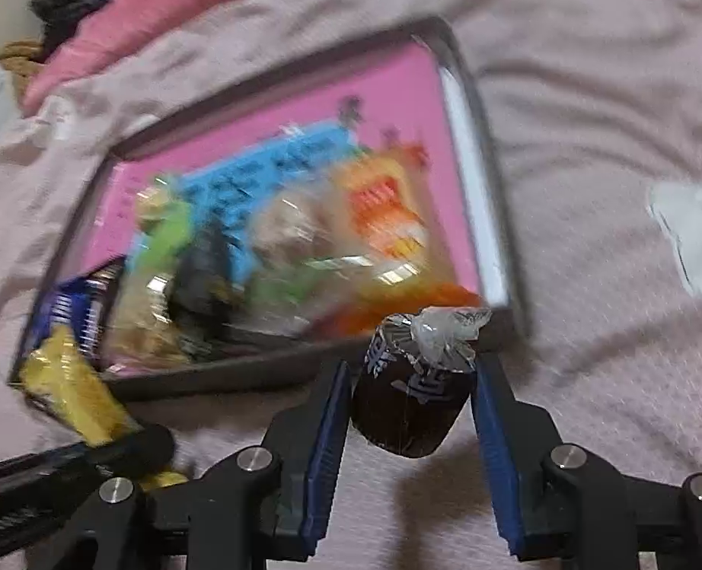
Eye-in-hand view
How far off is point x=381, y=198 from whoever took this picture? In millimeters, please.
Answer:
194 mm
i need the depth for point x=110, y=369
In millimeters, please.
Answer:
219 mm
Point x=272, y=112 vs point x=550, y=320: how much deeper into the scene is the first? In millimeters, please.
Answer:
166 mm
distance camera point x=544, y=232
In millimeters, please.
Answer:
181 mm
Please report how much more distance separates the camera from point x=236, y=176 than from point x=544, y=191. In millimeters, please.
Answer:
102 mm
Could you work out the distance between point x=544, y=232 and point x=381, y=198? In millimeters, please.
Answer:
70 mm
